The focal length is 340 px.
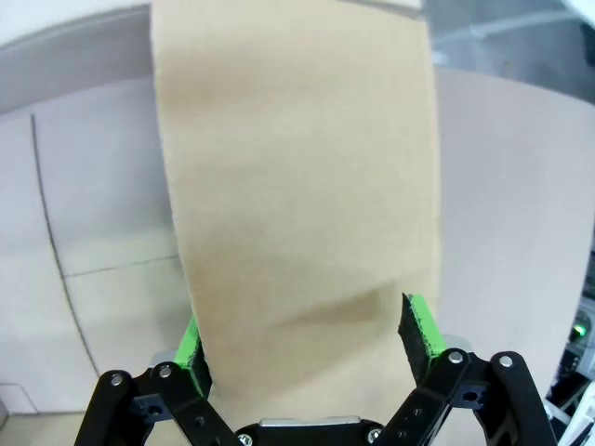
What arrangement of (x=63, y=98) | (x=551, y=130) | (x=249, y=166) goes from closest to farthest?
(x=249, y=166)
(x=63, y=98)
(x=551, y=130)

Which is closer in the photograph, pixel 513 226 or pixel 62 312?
pixel 62 312

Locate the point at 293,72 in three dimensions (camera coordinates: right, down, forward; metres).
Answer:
(-0.003, -0.058, 0.115)

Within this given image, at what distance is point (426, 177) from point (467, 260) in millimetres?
201

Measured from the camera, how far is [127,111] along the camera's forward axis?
0.193 meters

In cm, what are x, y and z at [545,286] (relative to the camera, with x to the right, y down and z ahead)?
(33.4, 7.8, 37.5)

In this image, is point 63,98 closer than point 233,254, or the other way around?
point 233,254

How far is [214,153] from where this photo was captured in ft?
0.365

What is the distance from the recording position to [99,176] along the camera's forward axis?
19.6cm

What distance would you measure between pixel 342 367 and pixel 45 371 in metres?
0.247

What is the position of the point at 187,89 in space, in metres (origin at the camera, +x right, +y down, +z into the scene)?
(-0.038, -0.047, 0.102)

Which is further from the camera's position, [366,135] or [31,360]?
[31,360]

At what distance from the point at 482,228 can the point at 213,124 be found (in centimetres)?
29.3

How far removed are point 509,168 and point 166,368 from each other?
1.147 feet

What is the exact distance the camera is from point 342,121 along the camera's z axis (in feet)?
0.418

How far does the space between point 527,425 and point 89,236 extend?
253 millimetres

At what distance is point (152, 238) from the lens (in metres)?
0.217

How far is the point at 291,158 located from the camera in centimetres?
12.3

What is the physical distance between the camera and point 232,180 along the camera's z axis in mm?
116

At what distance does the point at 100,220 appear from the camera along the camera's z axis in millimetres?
203

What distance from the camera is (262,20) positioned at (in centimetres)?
10.6

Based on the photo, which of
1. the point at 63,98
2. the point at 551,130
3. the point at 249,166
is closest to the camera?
the point at 249,166

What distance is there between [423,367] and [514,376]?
0.035 meters
